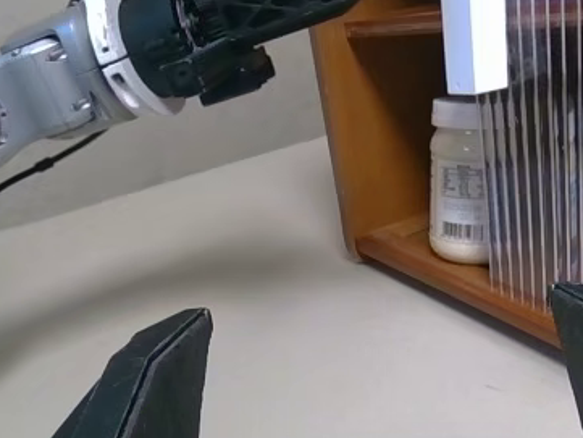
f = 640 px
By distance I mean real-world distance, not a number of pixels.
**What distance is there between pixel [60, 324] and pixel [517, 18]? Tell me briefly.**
About 0.327 metres, straight-line.

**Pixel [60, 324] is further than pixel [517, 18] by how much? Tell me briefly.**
Roughly 0.123 metres.

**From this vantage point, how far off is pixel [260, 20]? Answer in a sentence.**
The camera is 0.287 metres from pixel [260, 20].

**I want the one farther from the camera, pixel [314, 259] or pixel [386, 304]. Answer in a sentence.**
I think pixel [314, 259].

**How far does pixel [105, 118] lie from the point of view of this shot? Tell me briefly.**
Roughly 0.325 metres.

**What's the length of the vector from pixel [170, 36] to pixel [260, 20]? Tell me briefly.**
Straight line: 0.040 metres.

